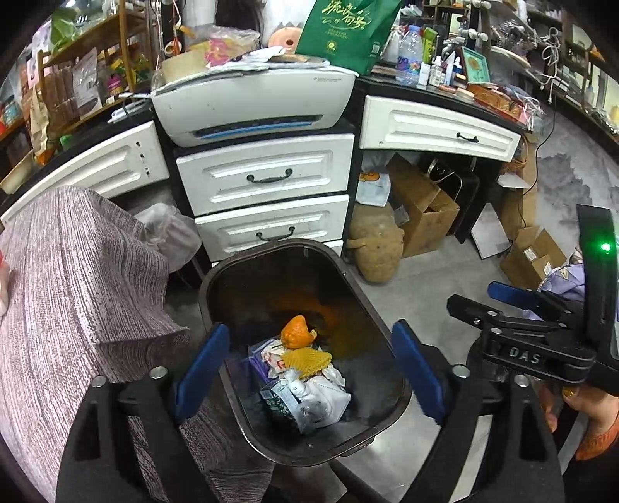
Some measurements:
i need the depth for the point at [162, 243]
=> 21.4 inches
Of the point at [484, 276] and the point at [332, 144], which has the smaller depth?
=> the point at [332, 144]
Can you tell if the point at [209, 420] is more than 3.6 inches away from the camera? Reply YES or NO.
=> YES
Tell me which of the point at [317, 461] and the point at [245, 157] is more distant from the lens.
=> the point at [245, 157]
